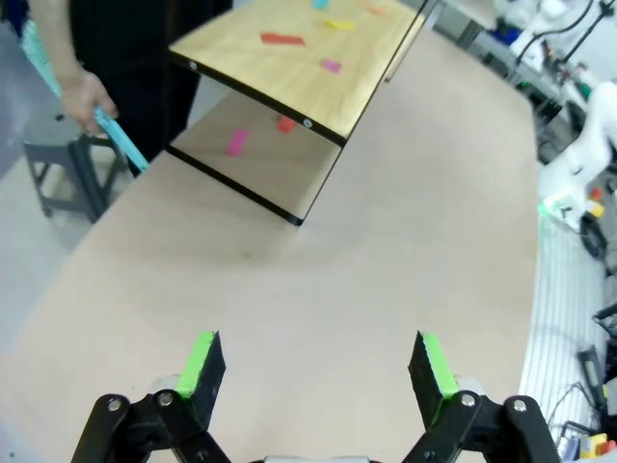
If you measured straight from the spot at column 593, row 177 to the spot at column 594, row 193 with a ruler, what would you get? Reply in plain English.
roughly 0.186 m
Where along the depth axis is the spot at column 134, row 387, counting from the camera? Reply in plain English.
0.293 m, roughly.
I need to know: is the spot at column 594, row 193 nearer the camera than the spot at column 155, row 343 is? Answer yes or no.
no
